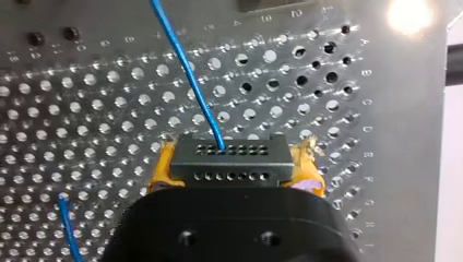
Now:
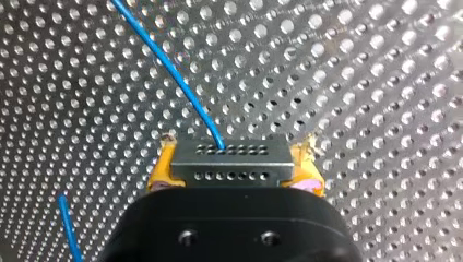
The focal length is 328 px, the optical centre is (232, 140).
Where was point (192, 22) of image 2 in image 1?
[16, 240]
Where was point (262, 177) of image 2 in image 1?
moved
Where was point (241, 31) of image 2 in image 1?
[53, 250]
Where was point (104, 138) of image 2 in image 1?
out of view
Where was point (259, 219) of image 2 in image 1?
on the gripper
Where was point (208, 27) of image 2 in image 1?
[28, 245]
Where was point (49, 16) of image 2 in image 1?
out of view
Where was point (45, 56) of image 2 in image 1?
out of view
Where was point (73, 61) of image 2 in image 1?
out of view
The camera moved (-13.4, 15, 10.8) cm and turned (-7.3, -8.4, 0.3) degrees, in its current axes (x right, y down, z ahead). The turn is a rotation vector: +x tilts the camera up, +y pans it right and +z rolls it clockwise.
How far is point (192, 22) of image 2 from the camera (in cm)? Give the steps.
Same point in image 1: (16, 240)
Lens distortion: small
With the camera's turn undone = (16, 240) rotated by (7.3, 8.4, -0.3) degrees = (85, 191)
Disparity in y = 191 − 22 = 169 px
Pixels from centre = 191 − 140 = 51 px
Depth = (focal length × move down − pixels from centre × move ahead) ÷ disparity = (328 × 15 − 51 × 10.8) ÷ 169 = (4920 − 550.8) ÷ 169 = 4369.2 ÷ 169 = 25.9 cm
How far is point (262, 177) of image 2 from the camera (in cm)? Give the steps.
Same point in image 1: it moved, so can't triangulate
Estimated depth ≈ 11.3 cm
